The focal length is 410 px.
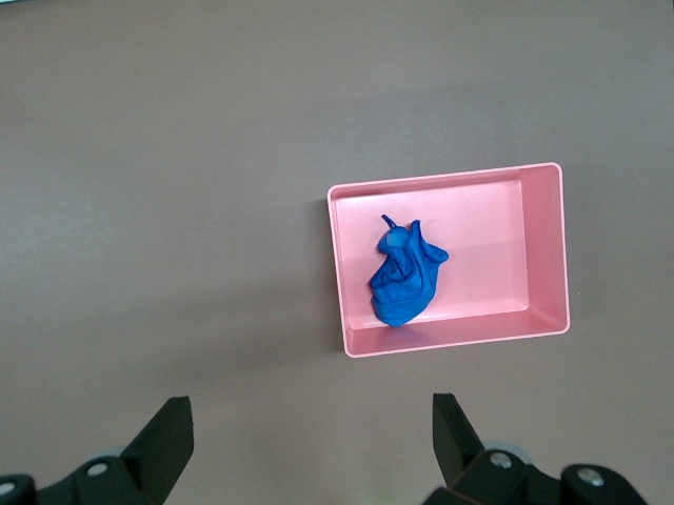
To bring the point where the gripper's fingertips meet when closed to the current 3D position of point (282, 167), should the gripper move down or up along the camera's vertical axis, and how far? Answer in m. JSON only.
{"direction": "up", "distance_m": 0.195}

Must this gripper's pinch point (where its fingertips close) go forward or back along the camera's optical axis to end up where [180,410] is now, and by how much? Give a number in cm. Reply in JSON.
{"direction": "back", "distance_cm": 2.4}

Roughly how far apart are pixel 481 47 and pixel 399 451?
669mm

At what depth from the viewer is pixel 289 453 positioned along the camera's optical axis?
0.688 metres

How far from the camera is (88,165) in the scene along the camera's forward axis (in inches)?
24.98

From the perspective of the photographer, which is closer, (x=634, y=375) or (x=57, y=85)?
(x=57, y=85)

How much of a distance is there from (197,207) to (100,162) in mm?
166

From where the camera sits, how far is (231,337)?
665mm

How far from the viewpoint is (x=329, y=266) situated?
656mm

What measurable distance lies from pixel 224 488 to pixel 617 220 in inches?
31.22

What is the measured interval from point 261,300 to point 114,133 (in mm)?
348

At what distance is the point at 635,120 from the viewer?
25.08 inches

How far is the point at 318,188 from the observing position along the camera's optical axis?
64.3cm

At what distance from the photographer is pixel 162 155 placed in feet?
2.081

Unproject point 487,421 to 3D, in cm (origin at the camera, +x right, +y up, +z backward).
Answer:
(25.0, -28.3, -68.6)

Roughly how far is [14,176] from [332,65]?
0.528 m

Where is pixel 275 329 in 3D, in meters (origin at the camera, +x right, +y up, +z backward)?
(-0.105, -0.123, -0.665)

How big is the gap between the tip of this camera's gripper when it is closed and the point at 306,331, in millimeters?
509

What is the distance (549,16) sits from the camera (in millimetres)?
620

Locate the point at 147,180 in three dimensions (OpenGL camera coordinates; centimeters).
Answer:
(-30.1, 11.6, -63.8)

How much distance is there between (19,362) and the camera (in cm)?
66.6

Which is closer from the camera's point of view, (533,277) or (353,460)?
(533,277)

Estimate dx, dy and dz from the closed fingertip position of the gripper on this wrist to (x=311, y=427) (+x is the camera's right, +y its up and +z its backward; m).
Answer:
(-0.037, -0.232, -0.519)

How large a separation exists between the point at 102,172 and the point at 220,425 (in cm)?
45.4

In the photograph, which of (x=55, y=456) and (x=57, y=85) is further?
(x=55, y=456)
